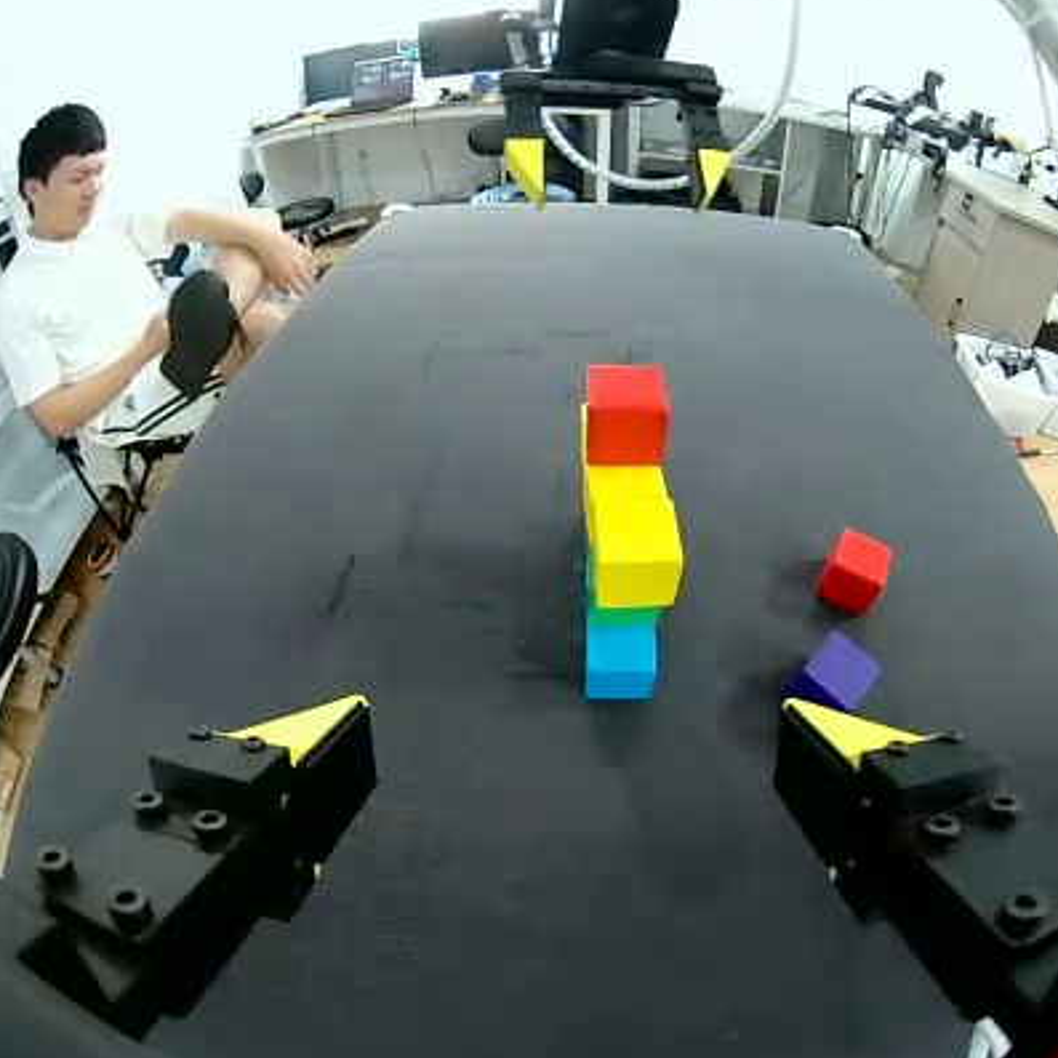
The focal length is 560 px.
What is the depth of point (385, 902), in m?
0.182
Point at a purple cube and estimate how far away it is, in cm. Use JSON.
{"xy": [840, 675], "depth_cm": 22.4}
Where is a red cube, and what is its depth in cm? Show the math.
Pixel: (627, 395)
Edge pixels: (627, 366), (627, 465)
Size in pixels = 465 - 366 = 99 px
Real size ≈ 4.0 cm
Distance = focal length * real size / size in pixels = 560 * 4.0 / 99 = 22.6 cm
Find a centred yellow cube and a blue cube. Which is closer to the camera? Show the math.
Centred yellow cube: at (638, 542), depth ≈ 20.1 cm
Blue cube: at (619, 648), depth ≈ 23.4 cm
Depths: 20.1 < 23.4
Closer to the camera: centred yellow cube
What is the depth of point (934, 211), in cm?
184.3
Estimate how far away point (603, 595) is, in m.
0.208
